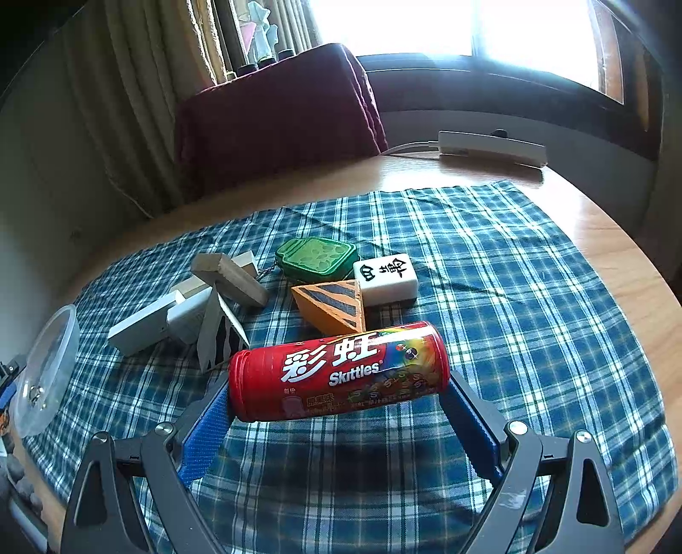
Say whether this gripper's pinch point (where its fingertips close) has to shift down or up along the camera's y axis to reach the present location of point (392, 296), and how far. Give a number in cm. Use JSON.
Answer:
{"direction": "up", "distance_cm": 3.8}

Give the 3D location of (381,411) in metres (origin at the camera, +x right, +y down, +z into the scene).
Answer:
(0.020, 0.057, 0.124)

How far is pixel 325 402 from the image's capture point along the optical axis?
92 mm

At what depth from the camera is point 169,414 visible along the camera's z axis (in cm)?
13.8

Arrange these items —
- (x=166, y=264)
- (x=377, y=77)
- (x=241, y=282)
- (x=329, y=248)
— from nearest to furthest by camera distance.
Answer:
(x=241, y=282)
(x=329, y=248)
(x=166, y=264)
(x=377, y=77)

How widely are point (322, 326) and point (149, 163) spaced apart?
79.7 cm

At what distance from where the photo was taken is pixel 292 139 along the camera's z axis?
41.9 cm

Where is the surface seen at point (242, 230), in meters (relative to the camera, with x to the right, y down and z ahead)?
(-0.119, -0.082, 0.290)

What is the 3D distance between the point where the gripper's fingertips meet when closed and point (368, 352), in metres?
0.04

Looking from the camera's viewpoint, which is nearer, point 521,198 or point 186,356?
point 186,356

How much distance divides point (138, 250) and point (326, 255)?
394 mm

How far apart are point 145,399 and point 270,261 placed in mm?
166

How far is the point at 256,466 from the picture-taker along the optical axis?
112 millimetres

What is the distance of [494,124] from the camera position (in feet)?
1.57

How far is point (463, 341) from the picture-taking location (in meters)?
0.14

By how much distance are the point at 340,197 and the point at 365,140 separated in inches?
7.54

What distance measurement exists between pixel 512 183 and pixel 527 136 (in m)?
0.46

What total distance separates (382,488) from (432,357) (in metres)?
0.07

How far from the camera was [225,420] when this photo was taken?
0.09 metres

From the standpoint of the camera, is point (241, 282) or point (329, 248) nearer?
point (241, 282)

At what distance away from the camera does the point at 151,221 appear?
0.46 meters

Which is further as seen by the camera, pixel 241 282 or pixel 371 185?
pixel 371 185

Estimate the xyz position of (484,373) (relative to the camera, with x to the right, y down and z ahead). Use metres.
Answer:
(0.078, 0.041, 0.125)

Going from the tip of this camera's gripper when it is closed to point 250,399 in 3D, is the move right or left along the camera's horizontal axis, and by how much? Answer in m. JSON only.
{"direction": "left", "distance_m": 0.037}

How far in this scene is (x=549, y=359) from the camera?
4.63 inches

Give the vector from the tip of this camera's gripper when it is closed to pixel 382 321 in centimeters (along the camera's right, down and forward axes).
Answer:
(2.5, -2.2, 3.5)

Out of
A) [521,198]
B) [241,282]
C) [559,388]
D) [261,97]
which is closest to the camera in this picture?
[559,388]
